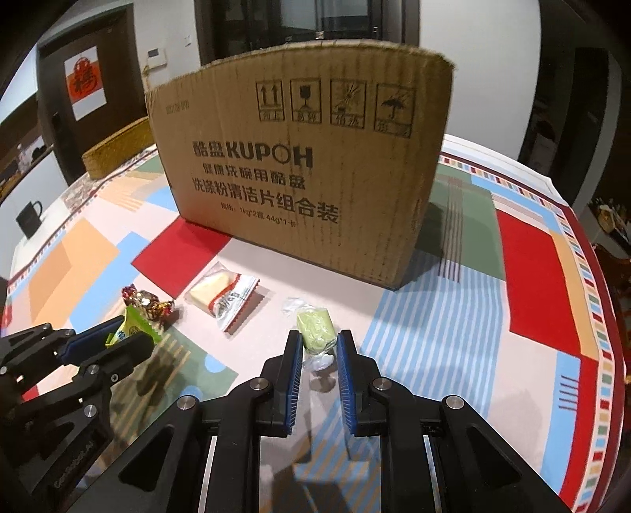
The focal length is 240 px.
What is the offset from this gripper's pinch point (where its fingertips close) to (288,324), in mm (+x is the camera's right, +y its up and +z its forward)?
(-21, 2, 29)

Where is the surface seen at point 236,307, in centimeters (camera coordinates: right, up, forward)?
(-5.5, -2.4, 15.6)

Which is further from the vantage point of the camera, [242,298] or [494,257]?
[494,257]

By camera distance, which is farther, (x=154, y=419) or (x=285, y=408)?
(x=154, y=419)

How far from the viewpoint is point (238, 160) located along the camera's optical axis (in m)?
0.141

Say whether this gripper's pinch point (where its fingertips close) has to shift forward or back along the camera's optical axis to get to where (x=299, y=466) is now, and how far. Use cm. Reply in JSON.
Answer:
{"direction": "back", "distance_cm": 2.9}

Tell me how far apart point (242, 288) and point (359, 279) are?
0.277 feet

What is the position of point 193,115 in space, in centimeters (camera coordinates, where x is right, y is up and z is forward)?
(-8.6, 10.7, 12.6)

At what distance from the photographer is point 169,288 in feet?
0.594

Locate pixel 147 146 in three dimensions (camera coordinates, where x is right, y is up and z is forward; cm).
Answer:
(-52.4, 38.3, 53.2)

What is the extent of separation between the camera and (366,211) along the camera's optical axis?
129 millimetres

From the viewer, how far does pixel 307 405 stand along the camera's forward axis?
0.405 ft

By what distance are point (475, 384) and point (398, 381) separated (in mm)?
54

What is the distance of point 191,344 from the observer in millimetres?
148

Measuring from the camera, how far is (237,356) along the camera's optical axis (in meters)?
0.144

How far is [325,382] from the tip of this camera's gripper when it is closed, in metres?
0.029

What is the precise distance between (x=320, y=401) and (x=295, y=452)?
1.33 inches

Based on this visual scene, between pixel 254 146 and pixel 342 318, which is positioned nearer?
pixel 254 146

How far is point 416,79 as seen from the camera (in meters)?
0.069

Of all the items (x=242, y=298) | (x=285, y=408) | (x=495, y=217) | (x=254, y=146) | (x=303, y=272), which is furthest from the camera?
(x=495, y=217)

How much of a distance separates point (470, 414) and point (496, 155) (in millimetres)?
575

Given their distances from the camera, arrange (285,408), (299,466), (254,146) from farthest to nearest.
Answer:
(254,146) > (299,466) > (285,408)

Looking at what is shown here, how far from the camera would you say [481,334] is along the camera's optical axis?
14.4cm

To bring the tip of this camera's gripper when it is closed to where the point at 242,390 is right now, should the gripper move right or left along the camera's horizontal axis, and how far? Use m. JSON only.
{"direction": "left", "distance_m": 0.027}

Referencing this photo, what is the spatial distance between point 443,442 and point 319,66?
15.2 cm

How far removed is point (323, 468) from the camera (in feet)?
0.325

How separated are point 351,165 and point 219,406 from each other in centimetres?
11.9
